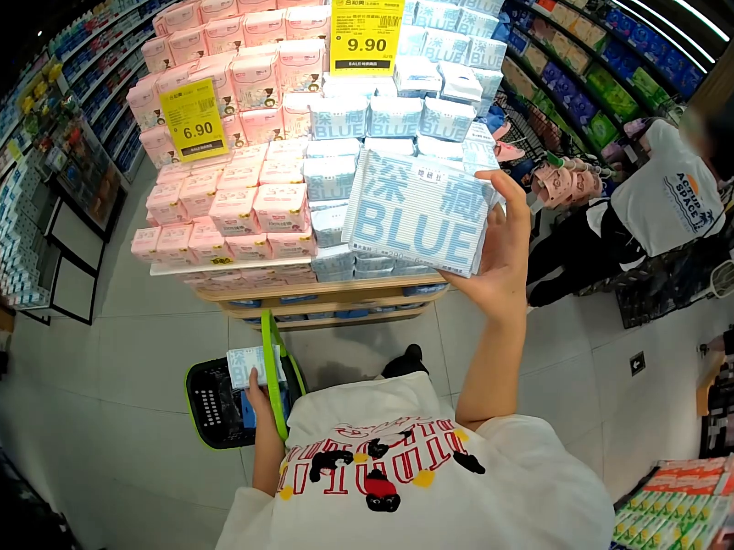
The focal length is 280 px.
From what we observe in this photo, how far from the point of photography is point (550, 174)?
937 mm

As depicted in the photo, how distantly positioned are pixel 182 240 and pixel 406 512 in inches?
26.80

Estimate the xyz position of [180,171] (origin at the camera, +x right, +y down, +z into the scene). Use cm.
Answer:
(-46.9, -25.4, 55.6)

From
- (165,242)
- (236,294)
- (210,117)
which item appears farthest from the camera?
(236,294)

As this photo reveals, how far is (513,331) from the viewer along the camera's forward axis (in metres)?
0.278

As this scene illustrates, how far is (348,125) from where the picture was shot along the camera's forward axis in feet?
1.761

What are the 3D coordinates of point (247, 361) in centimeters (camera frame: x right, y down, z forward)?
(-27.8, 19.7, 58.9)

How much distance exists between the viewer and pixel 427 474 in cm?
22.0

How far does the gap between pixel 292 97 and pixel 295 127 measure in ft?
0.245

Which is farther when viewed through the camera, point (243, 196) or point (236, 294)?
point (236, 294)

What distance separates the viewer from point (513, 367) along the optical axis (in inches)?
12.17

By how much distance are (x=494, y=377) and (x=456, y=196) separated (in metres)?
0.235

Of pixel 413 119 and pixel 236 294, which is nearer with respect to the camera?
pixel 413 119

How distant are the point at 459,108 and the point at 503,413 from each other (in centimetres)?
61.4

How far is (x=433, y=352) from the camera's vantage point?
1.441 m

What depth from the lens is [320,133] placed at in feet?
1.800

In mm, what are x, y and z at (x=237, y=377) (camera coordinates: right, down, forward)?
(-298, 230, 563)

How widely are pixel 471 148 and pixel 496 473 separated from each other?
695 mm

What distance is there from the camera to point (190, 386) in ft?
3.146

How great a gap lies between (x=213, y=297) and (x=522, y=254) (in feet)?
3.111

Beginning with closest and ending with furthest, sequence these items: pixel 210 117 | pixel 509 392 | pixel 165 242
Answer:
pixel 509 392, pixel 210 117, pixel 165 242

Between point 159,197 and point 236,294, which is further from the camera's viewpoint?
point 236,294

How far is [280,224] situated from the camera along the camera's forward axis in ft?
1.793
